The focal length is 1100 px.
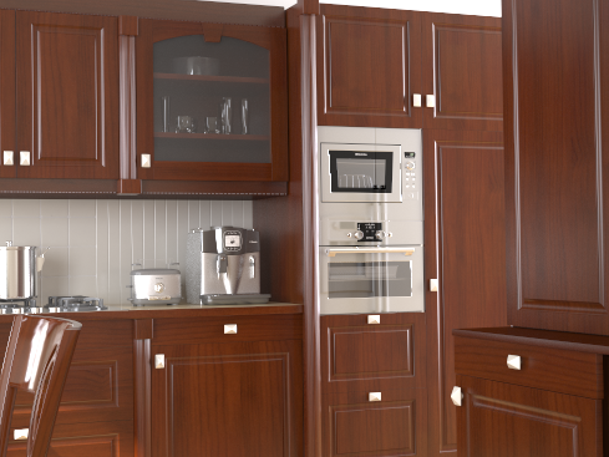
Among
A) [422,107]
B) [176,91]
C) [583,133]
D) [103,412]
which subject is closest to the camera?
[583,133]

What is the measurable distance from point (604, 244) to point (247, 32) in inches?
83.9

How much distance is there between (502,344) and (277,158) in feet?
6.02

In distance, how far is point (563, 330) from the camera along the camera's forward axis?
289cm

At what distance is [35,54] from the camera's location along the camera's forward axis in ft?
13.5

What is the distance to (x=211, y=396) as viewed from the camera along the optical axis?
4221 mm

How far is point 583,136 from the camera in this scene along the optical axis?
2805mm

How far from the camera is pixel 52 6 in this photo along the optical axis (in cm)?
416

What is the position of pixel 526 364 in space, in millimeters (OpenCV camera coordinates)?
(551, 338, 2753)

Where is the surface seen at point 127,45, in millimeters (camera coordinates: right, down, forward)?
(-682, -706, 4228)

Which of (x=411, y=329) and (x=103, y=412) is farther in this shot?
(x=411, y=329)

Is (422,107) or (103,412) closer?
(103,412)

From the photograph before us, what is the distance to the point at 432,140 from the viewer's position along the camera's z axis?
4630 millimetres

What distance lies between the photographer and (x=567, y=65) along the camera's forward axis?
9.41 feet

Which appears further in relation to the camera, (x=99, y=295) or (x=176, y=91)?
(x=99, y=295)

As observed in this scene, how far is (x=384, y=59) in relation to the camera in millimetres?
4552

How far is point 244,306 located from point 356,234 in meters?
0.57

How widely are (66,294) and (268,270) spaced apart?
2.82ft

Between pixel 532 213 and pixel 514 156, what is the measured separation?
0.18 meters

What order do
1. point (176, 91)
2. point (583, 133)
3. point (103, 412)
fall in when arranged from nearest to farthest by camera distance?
point (583, 133) < point (103, 412) < point (176, 91)

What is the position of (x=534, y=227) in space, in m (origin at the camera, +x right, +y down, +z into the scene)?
(0.62, 0.00, 3.00)

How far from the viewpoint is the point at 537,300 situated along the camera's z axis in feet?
9.85

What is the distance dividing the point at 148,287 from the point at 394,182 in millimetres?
1094
